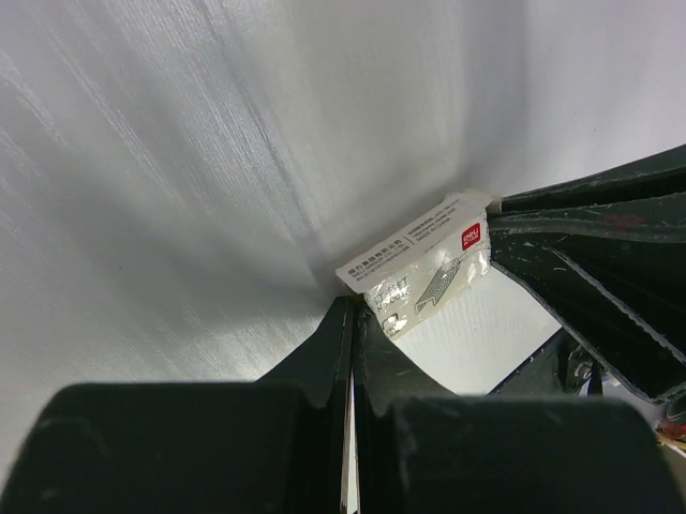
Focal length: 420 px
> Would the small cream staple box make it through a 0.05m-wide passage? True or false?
True
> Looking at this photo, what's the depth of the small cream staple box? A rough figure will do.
0.13m from the camera.
